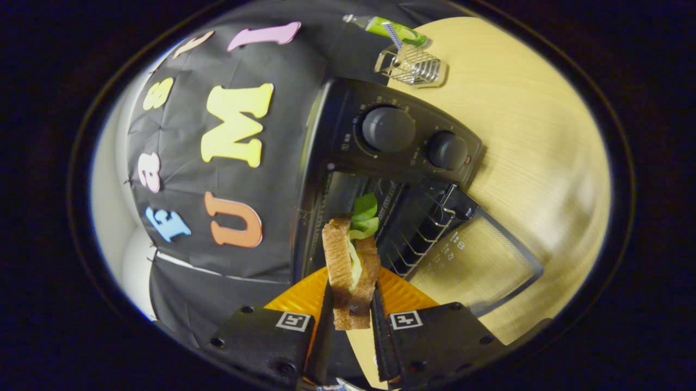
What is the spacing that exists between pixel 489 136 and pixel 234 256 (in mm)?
1236

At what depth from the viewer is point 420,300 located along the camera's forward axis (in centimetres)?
8.4

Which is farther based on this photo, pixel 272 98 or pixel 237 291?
pixel 237 291

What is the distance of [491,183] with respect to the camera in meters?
0.156

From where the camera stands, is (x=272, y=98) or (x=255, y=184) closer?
(x=272, y=98)

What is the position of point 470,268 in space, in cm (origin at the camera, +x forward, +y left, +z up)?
(16.8, -14.3, -9.2)

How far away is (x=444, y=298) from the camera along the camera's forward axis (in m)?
0.190

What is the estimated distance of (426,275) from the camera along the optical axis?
0.796 feet

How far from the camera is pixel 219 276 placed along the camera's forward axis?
0.866 metres

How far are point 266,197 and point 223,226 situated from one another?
14.42 inches

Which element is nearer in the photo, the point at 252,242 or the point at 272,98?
the point at 272,98

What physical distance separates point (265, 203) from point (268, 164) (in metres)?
0.208

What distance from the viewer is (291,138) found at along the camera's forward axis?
0.586 m

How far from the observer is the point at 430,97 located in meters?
0.255

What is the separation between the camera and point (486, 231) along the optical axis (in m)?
0.157

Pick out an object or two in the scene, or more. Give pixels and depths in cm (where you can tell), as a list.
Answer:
- ribbed orange plastic plate [404, 296]: 9.0 cm
- green tube [394, 31]
- small wire holder [414, 67]
- wire rack [422, 222]
- pale wooden worktop [533, 141]

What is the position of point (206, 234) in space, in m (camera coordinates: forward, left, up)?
(0.777, 0.865, -0.215)

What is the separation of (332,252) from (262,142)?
64.5cm
